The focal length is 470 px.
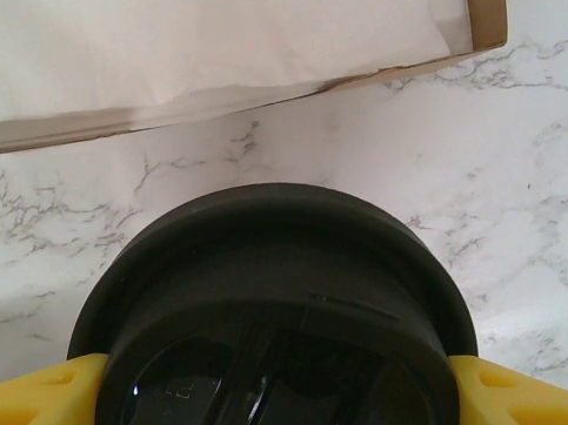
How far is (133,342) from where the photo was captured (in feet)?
0.26

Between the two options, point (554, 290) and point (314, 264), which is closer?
point (314, 264)

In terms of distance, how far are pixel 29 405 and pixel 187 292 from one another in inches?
1.16

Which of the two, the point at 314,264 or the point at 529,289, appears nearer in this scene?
the point at 314,264

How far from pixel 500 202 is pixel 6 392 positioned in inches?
8.94

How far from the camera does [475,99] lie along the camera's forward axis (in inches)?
8.97

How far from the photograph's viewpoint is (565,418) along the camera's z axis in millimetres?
72

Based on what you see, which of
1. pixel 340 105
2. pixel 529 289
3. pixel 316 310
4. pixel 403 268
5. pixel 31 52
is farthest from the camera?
pixel 529 289

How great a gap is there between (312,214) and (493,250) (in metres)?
0.18

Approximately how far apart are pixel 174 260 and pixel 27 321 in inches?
6.40

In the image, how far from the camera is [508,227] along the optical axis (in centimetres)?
23.9

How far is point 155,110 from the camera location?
0.17m

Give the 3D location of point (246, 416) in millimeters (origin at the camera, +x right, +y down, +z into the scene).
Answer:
(-7, 39, 89)

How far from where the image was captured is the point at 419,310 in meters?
0.10

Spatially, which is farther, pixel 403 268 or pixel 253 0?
pixel 253 0

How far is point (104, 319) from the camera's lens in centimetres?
9.8

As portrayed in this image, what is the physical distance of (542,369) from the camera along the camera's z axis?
0.828ft

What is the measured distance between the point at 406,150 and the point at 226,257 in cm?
16.0

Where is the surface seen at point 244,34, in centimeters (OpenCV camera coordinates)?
(-1.5, -6.5, 16.7)

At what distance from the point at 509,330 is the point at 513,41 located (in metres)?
0.15

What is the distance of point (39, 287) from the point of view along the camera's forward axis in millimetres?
217

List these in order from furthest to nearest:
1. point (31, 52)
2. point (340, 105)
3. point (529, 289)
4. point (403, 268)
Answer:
point (529, 289), point (340, 105), point (31, 52), point (403, 268)

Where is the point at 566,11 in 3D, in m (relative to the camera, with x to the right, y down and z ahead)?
(0.138, -0.099, 0.227)
